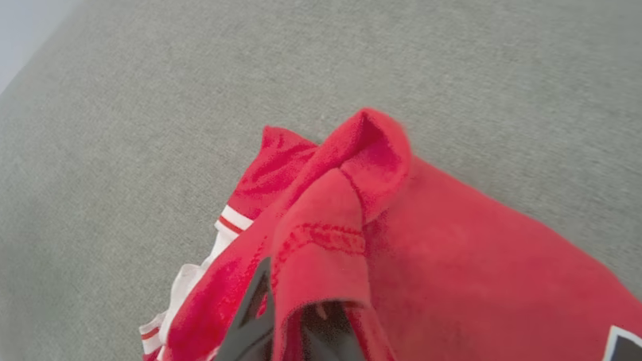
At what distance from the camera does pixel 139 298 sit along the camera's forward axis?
0.251 metres

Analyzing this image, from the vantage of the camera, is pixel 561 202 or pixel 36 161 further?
pixel 36 161

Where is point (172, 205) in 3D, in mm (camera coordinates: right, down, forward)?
(-106, 18, 270)

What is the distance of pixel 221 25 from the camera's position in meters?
0.342

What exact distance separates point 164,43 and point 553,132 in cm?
31.5

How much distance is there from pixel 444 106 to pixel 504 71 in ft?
0.140

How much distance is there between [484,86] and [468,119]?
0.089ft

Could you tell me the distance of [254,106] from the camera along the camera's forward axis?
286mm

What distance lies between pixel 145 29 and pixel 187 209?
215mm

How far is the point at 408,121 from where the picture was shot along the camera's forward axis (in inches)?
9.71

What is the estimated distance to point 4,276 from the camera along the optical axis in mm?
309

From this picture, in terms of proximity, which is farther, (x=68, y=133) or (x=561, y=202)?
(x=68, y=133)

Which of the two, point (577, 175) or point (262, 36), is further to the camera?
point (262, 36)

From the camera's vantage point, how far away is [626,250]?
18.9cm

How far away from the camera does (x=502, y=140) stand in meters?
0.228

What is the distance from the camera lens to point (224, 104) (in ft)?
0.968

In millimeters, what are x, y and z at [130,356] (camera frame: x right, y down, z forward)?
(-124, 115, 239)

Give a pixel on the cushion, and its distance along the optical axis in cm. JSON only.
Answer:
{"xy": [334, 32], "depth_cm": 30.2}

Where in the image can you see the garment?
(477, 295)
